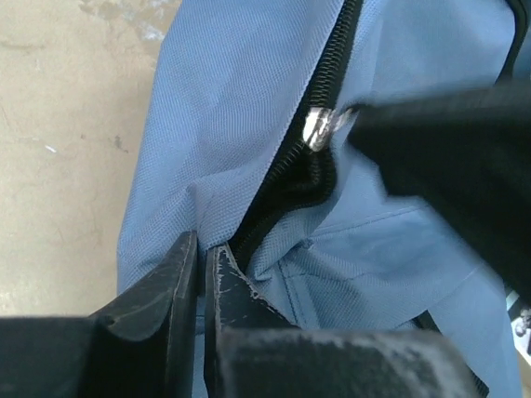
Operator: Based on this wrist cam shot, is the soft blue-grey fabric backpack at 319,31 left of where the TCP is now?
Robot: no
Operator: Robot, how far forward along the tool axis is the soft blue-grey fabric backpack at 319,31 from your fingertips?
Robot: roughly 4.4 centimeters
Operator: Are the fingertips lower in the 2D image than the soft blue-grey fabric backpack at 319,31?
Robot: yes
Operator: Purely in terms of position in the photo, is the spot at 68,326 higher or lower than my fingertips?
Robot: lower
